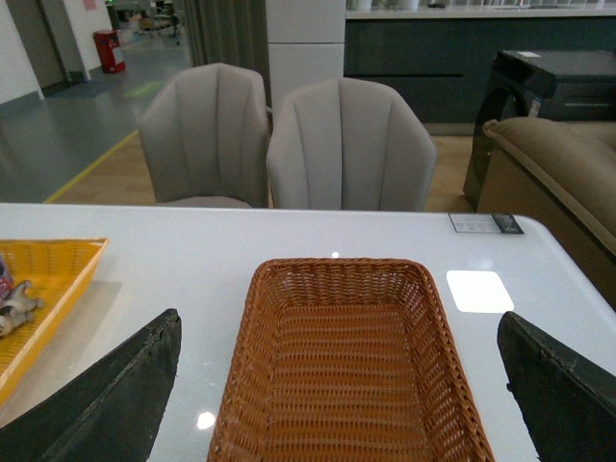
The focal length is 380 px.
Input: Which way to the basket at (345, 372) from the tool tip, left or right?
Output: right
Input: Forward distance along the gripper's axis, fingertips to the basket at (345, 372)?
Output: about 24.1 centimetres
